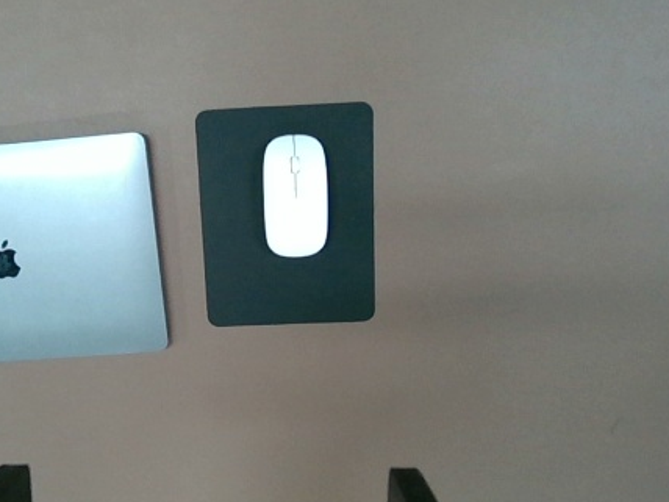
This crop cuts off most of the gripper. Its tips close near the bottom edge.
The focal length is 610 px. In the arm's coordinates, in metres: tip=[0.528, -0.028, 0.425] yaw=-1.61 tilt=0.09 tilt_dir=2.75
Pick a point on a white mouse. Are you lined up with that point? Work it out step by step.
White mouse: at (296, 183)
Going straight down, the gripper lands at: (249, 258)
Gap right in the picture: about 0.045 m
Gap up in the picture: about 0.072 m
Picture right, in the arm's axes = (cos(yaw), sin(yaw)) = (cos(-1.61), sin(-1.61)) = (-0.039, -0.999)
Picture up, in the arm's axes = (-sin(yaw), cos(yaw)) = (0.999, -0.039)
Move = gap right * picture right + gap up * picture up = 0.045 * (-0.039, -0.999) + 0.072 * (0.999, -0.039) = (0.070, -0.048) m
Goal = tip + move = (0.528, -0.028) + (0.070, -0.048) = (0.598, -0.076) m
Length of the move = sqrt(0.070^2 + (-0.048)^2) = 0.085 m
Lined up (within 0.02 m)? 0.085 >= 0.02, so no
